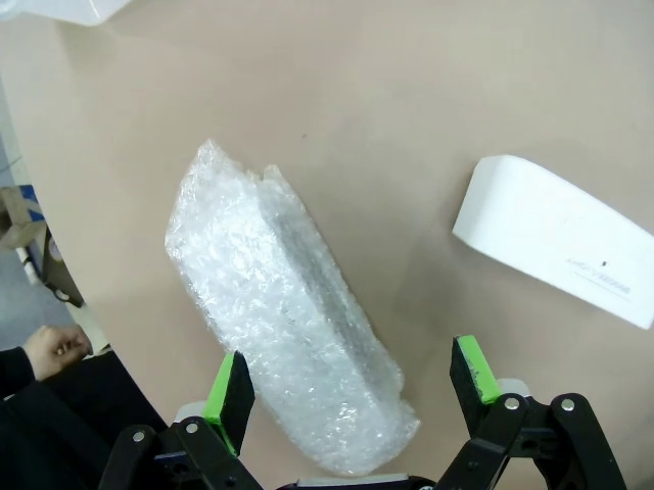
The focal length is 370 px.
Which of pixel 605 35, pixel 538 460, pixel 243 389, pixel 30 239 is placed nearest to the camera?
pixel 538 460

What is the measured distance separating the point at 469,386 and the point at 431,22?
0.695 ft

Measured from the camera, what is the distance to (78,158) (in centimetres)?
24.3

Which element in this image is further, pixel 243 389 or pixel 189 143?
pixel 189 143

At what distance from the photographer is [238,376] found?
0.128m

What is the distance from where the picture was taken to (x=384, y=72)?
0.688 feet

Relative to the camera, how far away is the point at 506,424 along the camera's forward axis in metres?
0.082

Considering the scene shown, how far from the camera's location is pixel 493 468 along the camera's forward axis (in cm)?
6.7

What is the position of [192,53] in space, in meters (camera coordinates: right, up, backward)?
(-0.093, 0.135, -0.221)

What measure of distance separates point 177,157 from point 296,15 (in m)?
0.125

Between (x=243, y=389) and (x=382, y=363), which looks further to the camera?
(x=382, y=363)

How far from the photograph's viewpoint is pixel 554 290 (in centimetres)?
21.7

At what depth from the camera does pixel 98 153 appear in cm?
24.0

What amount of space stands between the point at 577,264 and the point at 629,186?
0.409 feet

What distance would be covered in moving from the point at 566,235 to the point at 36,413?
1.484 feet

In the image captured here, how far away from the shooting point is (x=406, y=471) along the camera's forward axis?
0.826ft

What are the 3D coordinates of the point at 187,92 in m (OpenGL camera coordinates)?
(-0.095, 0.107, -0.225)
